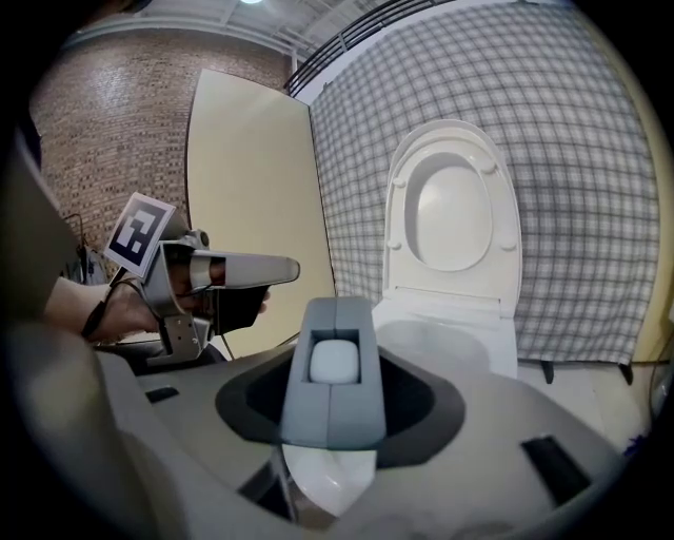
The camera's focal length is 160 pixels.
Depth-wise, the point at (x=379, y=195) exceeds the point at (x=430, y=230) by 33.0 centimeters.
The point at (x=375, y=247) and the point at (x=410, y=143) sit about 54.7 centimeters from each other.
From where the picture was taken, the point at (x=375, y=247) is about 87.2 centimeters away.
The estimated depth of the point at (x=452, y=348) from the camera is 31.2 centimeters.
